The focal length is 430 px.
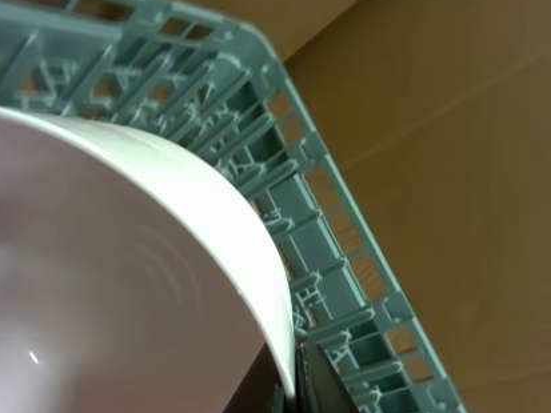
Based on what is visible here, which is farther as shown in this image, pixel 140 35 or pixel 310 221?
pixel 310 221

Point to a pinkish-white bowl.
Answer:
(43, 276)

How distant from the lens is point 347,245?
17.75 inches

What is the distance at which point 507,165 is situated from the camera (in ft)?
1.804

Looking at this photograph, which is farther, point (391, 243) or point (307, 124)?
point (391, 243)

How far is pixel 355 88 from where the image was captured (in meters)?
0.643

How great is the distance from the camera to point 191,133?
427 millimetres

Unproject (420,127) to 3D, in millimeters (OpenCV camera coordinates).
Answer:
(206, -112, 603)

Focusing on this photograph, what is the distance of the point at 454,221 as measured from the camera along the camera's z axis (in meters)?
0.599

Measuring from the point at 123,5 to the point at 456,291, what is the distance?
54.2cm

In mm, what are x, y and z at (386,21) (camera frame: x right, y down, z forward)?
(155, -258, 597)

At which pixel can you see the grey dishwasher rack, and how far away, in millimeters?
(308,197), 460 millimeters

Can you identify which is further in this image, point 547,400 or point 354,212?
point 547,400

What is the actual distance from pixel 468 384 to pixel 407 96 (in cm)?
42.8

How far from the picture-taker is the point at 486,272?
0.585 m

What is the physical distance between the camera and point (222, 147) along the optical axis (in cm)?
45.2

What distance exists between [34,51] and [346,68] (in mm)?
436

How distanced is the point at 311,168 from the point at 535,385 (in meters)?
0.443

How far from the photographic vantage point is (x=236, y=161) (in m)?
0.475
